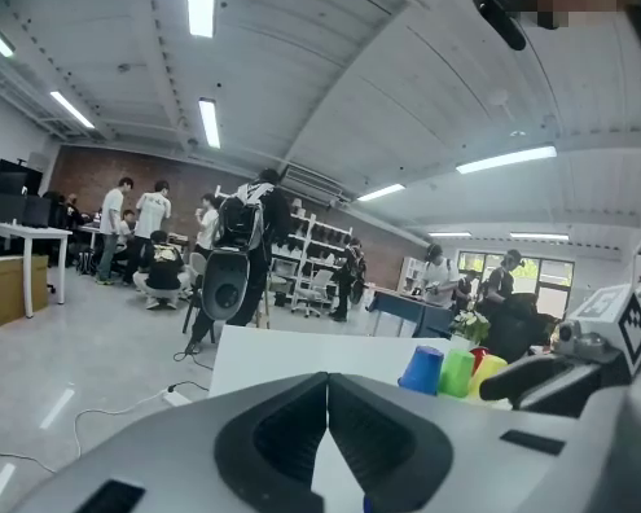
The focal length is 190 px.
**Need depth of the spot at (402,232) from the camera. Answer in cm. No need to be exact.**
517 cm

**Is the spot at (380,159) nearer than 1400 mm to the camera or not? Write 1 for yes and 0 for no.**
0

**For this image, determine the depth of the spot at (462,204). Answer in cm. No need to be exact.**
350 cm

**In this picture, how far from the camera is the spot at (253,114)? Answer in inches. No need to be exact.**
100 in

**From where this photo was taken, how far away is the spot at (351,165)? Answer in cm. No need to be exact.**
348 cm

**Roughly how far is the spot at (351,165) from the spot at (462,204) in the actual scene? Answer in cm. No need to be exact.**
242 cm

